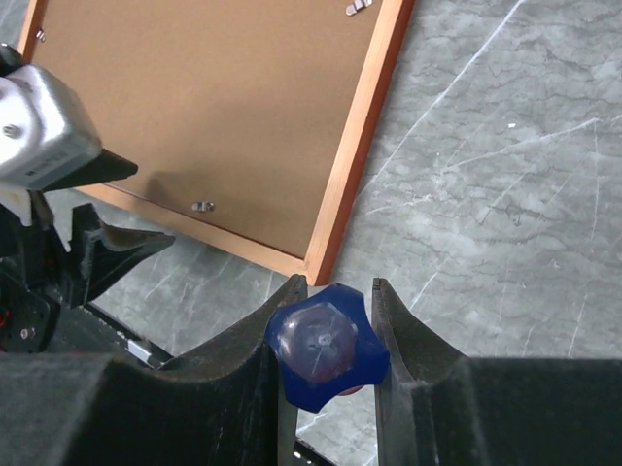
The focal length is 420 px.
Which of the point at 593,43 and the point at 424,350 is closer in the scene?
the point at 424,350

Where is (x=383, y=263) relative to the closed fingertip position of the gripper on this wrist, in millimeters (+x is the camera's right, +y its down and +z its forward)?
(39, 3, 134)

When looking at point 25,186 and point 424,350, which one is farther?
point 25,186

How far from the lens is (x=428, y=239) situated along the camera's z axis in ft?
0.882

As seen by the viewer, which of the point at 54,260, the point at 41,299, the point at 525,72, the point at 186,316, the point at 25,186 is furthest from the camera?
the point at 41,299

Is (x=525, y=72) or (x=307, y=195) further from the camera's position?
(x=307, y=195)

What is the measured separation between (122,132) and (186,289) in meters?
0.162

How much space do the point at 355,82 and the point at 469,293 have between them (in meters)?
0.162

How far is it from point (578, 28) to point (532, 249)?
0.440 feet

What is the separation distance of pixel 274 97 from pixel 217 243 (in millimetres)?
121

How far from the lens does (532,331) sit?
234mm

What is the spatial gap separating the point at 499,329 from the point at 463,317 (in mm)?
22

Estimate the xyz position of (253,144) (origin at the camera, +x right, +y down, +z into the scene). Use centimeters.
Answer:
(-4.4, -6.8, 33.1)

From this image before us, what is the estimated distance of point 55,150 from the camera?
205 millimetres

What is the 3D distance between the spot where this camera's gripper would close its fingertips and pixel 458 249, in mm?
137

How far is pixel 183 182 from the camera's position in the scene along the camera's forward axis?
36.5cm

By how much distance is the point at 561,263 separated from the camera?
0.229 meters

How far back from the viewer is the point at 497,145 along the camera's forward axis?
0.251 m

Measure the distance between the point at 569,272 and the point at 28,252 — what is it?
0.310 m

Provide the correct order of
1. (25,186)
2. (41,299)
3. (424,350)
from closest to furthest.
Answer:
(424,350), (25,186), (41,299)

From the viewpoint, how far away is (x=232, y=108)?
34.4 cm

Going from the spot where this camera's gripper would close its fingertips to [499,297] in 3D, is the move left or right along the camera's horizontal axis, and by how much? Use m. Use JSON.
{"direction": "right", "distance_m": 0.103}

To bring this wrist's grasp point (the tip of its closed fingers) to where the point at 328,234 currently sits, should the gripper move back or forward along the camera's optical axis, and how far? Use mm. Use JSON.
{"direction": "forward", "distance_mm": 136}

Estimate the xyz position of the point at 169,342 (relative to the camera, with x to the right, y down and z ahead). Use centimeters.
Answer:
(-12.0, 9.4, 37.6)

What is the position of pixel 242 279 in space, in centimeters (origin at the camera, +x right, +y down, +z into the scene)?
(-5.3, 3.6, 34.1)

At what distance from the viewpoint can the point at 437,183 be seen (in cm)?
26.8

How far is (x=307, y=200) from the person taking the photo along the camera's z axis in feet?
0.992
